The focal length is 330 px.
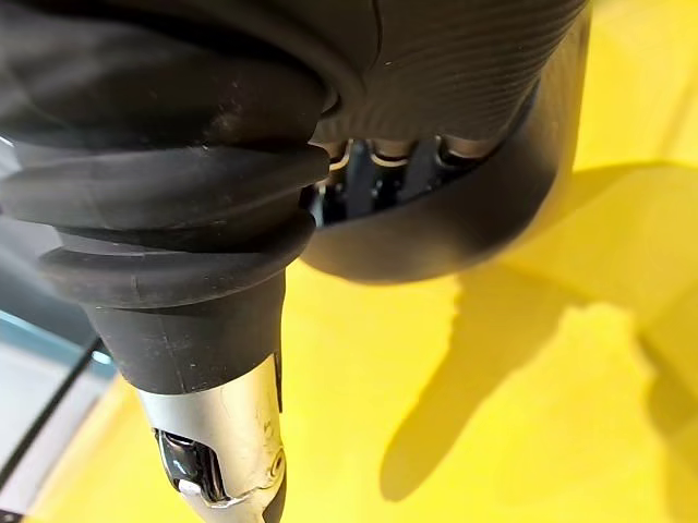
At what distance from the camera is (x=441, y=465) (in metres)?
0.10

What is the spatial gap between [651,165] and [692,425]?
9.2 cm

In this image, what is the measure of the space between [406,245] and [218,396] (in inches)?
3.80

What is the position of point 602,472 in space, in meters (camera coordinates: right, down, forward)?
(0.064, 0.048, 0.080)

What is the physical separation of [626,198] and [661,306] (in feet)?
0.15

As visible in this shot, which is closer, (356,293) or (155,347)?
(155,347)

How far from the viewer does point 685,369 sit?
8.0cm

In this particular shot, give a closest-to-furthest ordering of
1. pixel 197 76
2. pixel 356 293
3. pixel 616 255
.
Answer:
pixel 197 76 < pixel 616 255 < pixel 356 293

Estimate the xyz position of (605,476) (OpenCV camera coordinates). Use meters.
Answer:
(0.064, 0.049, 0.079)

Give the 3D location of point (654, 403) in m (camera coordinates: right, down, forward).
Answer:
(0.078, 0.032, 0.081)

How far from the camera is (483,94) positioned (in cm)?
7.2

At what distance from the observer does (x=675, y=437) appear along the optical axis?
7.4cm

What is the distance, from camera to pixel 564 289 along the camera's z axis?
11.2 cm

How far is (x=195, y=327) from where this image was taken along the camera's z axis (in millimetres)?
58

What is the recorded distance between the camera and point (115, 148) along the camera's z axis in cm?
4.8

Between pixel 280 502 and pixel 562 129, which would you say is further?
pixel 562 129

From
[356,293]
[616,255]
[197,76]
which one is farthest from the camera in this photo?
[356,293]

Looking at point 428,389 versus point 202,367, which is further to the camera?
point 428,389

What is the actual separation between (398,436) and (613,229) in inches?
4.10

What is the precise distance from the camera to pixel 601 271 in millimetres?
107

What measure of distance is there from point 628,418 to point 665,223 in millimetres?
64

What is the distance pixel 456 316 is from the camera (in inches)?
5.20

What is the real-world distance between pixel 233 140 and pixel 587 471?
0.359ft
